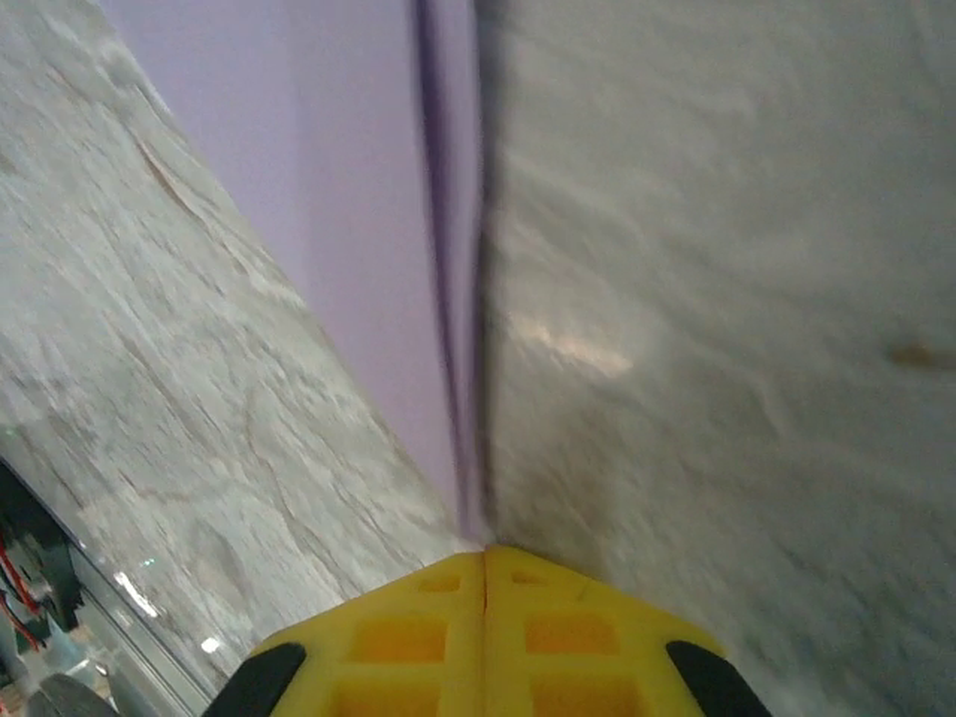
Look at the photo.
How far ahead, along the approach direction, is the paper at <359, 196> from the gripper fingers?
The paper at <359, 196> is 1.8 cm ahead.
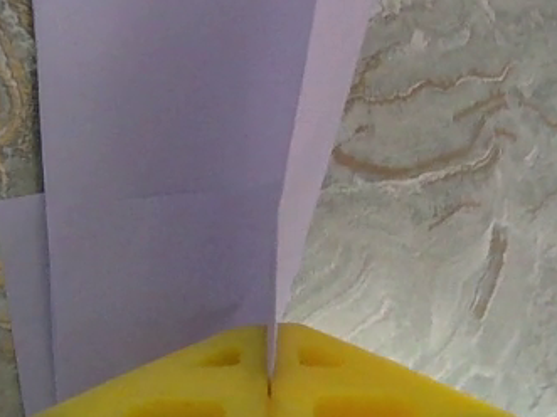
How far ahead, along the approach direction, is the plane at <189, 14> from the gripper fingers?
The plane at <189, 14> is 5.3 cm ahead.
